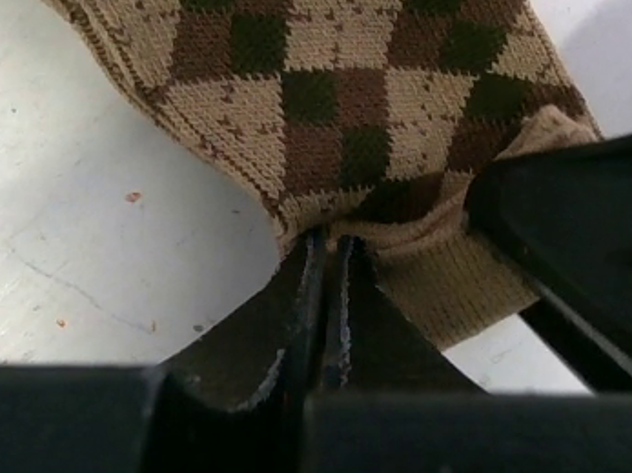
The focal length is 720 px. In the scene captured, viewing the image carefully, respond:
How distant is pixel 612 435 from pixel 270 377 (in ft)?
0.162

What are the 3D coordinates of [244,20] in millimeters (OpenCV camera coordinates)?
(-13, -41, 132)

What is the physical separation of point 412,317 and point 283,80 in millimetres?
55

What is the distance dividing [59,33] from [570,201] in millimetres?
95

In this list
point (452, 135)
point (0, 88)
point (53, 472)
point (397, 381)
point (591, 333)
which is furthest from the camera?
point (452, 135)

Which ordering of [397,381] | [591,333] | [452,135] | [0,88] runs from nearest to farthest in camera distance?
[397,381] < [591,333] < [0,88] < [452,135]

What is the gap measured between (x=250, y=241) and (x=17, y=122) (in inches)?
2.00

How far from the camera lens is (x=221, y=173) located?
147 mm

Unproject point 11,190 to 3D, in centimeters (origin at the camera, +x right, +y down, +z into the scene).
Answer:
(-5.5, -0.9, 13.3)

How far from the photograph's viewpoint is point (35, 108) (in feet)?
0.429

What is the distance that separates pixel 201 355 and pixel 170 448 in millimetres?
44

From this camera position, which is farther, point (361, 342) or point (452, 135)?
point (452, 135)

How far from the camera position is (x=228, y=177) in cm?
13.6

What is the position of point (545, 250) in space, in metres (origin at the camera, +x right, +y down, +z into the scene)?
(0.037, 0.002, 0.112)

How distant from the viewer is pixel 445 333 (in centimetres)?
14.8

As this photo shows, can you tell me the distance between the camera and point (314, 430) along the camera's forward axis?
33 millimetres

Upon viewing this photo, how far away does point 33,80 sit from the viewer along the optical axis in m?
0.129

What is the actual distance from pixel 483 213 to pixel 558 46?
6.7 centimetres

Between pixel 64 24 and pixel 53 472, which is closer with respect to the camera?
pixel 53 472

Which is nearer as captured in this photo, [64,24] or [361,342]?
[361,342]

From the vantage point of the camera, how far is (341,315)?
0.099 m

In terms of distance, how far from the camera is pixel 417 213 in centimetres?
15.1

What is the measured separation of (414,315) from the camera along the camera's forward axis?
14.7 cm
